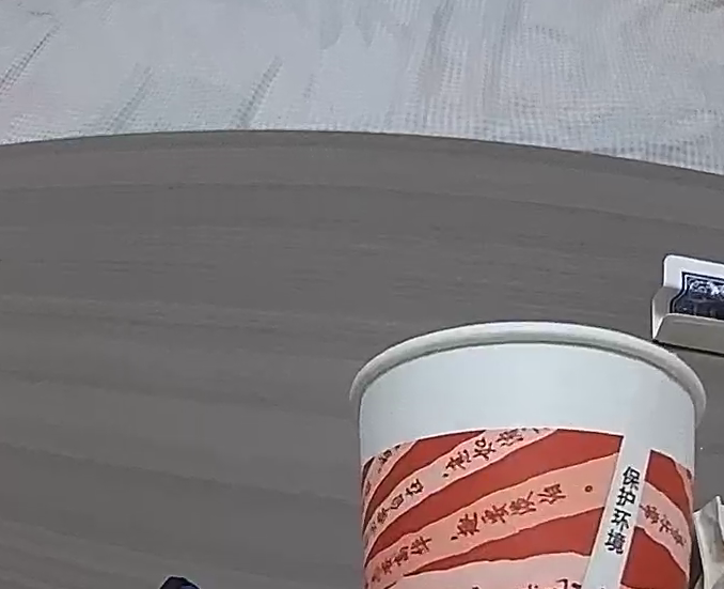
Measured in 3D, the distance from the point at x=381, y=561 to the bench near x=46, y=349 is 155 mm.
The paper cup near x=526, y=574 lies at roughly 86 mm from the camera.
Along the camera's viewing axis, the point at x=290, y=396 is 183 mm out.
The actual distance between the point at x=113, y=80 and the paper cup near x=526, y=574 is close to 537 mm.
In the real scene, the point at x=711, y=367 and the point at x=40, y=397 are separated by 210 mm, point to point.
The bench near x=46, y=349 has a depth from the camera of 206 mm.
